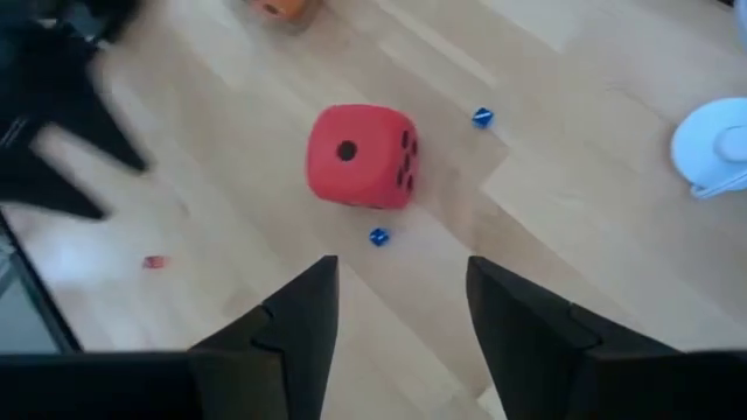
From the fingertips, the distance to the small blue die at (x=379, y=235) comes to 25.5 centimeters.
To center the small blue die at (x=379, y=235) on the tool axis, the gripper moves 0.3 centimeters left and 9.6 centimeters down.
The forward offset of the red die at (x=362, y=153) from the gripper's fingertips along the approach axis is 19.8 centimeters.
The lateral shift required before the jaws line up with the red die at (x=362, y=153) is 1.8 centimeters left.
